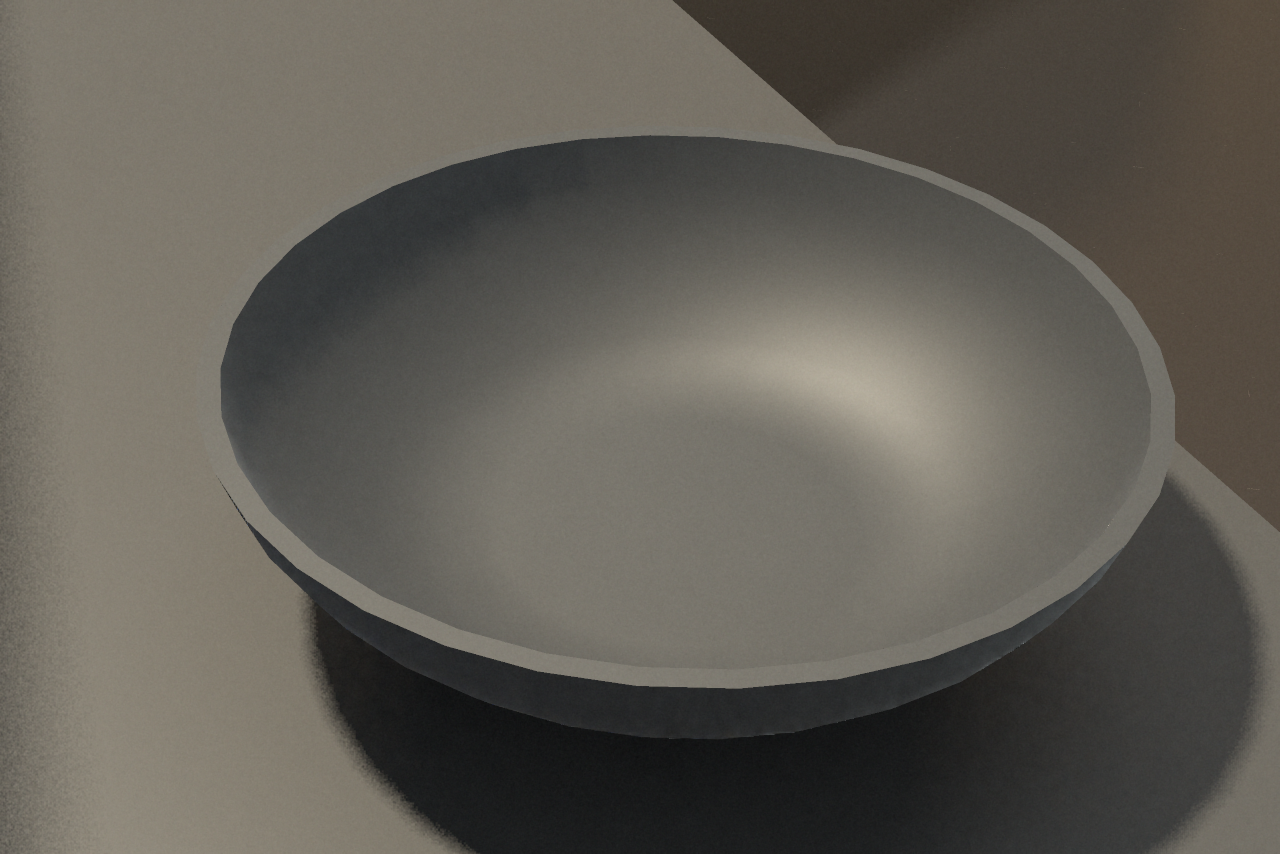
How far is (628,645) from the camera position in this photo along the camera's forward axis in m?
0.285

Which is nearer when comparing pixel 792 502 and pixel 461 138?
pixel 792 502

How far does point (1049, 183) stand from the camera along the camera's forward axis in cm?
218.8

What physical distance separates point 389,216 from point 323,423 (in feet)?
0.117

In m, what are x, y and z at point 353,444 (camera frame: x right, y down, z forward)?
(-0.039, 0.002, 0.306)

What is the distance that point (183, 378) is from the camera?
13.26 inches

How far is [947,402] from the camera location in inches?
12.54

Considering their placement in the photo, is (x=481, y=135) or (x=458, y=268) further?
(x=481, y=135)

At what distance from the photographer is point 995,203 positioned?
32.2 cm

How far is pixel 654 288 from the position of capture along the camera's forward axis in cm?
33.7

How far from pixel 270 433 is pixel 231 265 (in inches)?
3.06

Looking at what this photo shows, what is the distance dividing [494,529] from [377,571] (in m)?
0.021

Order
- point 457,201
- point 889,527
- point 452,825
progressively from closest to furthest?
point 452,825 < point 889,527 < point 457,201

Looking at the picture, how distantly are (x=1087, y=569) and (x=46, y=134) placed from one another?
8.67 inches

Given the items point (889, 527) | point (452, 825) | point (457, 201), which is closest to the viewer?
point (452, 825)

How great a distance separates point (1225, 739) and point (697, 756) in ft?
0.216

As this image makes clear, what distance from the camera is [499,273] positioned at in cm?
33.2

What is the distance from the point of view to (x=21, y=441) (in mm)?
323

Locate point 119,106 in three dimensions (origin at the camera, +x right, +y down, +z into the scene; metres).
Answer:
(-0.094, -0.058, 0.405)

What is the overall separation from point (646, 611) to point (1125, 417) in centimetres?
6.7

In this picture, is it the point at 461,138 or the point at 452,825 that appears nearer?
the point at 452,825

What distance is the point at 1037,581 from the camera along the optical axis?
0.278 meters

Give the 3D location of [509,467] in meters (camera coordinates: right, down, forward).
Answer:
(-0.018, 0.006, 0.314)
